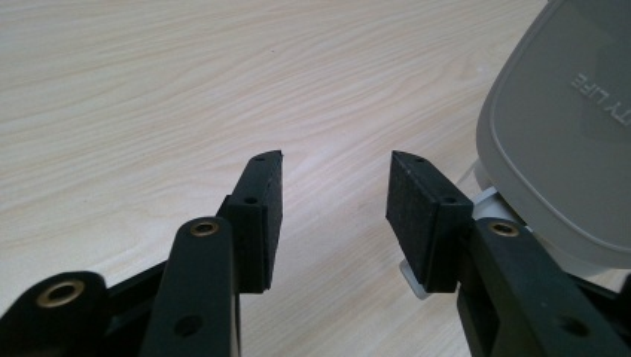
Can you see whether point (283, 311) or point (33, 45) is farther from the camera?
Point (33, 45)
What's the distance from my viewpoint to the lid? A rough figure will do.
About 0.10 m
